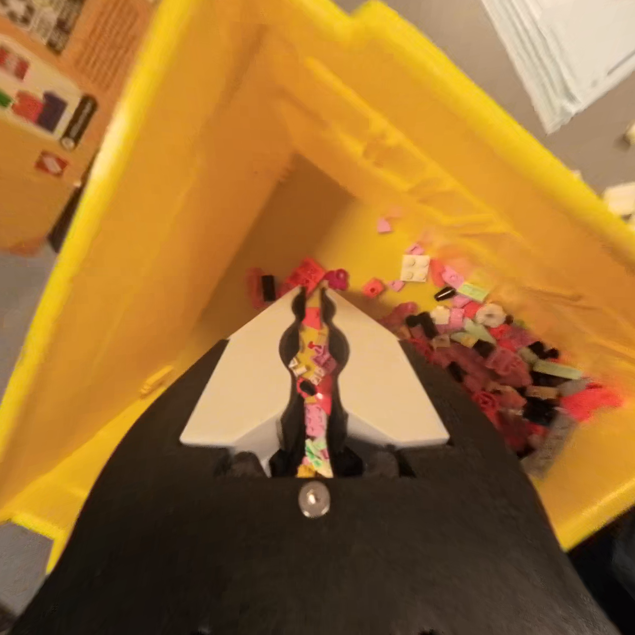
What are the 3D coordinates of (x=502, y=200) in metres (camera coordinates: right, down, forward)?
(0.055, -0.035, 0.079)

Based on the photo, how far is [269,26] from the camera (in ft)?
0.242

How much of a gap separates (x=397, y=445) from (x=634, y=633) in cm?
64.0

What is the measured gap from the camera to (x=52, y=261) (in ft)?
0.558

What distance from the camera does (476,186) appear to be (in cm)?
8.1

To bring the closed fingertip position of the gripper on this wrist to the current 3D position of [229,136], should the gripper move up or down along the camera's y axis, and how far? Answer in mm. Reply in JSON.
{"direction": "up", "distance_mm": 47}

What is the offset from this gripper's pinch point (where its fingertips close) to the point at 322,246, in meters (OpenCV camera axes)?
(0.003, -0.029, 0.013)

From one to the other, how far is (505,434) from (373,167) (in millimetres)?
209

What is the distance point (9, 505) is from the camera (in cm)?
11.0

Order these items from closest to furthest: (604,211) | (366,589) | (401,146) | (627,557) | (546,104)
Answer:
(366,589) → (604,211) → (401,146) → (546,104) → (627,557)

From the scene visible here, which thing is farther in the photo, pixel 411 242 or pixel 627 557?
pixel 627 557

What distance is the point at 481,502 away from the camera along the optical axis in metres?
0.053

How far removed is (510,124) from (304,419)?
190mm

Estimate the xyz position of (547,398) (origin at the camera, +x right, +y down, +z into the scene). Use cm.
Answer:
(15.9, 5.6, 18.4)

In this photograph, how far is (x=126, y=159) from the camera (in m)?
0.064

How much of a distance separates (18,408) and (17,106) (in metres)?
0.126

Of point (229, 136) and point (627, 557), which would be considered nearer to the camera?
point (229, 136)

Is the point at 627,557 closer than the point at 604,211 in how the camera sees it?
No

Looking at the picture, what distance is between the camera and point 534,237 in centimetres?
8.5

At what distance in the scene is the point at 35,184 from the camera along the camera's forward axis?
0.440 ft

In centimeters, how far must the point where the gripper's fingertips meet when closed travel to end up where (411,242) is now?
6.6

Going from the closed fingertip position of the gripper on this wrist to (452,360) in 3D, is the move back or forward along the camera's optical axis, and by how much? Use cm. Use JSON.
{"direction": "forward", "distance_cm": 2.9}

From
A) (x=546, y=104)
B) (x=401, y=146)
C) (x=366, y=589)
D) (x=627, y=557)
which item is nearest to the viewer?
(x=366, y=589)

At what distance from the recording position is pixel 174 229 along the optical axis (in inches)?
3.86

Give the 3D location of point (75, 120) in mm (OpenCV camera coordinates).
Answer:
(-117, -95, 129)

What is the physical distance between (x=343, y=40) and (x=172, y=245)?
8.3 centimetres

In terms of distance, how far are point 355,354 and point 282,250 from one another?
99mm
